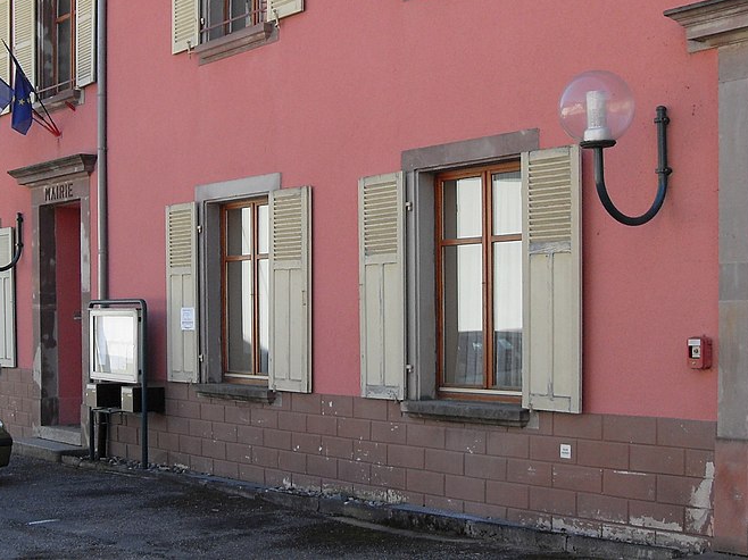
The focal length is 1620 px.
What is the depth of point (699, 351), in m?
9.180
